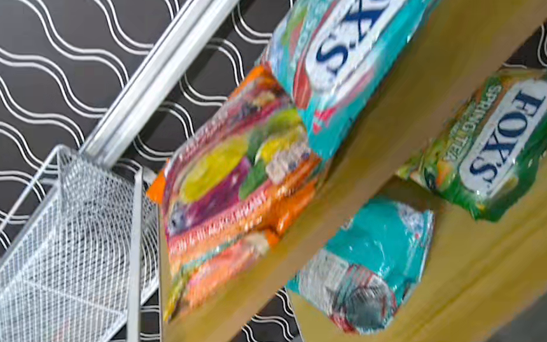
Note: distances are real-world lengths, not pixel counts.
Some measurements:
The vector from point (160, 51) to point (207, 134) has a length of 138 millimeters.
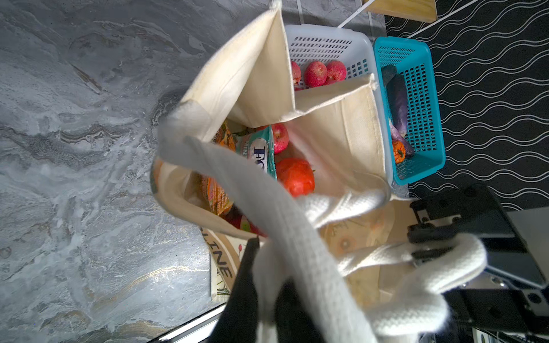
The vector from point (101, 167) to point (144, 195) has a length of 78 millimeters.
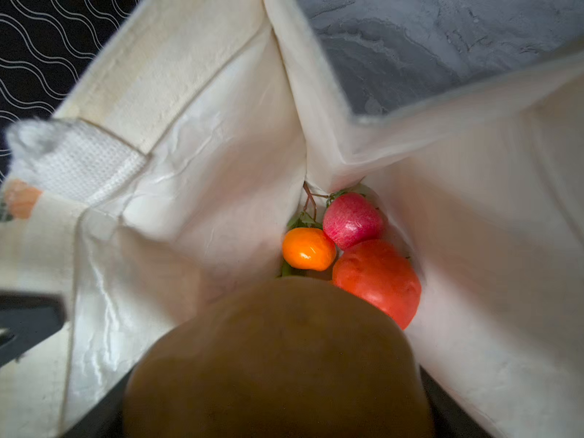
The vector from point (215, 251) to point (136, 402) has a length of 152 millimeters.
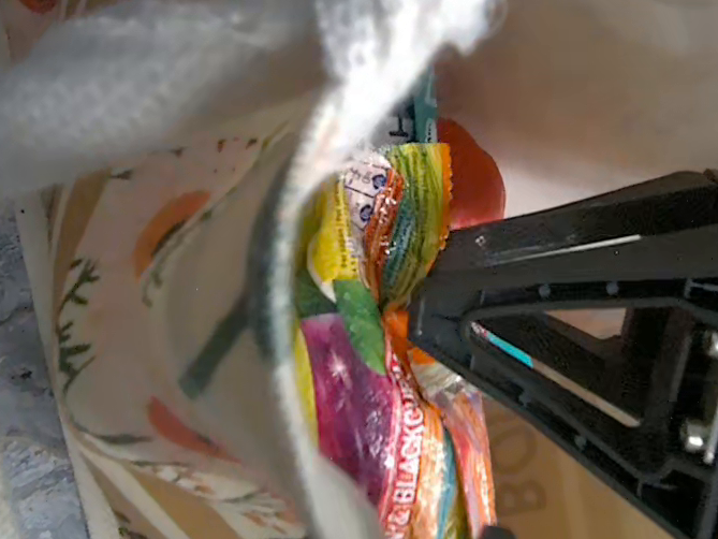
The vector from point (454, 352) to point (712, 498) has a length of 68 millimeters.
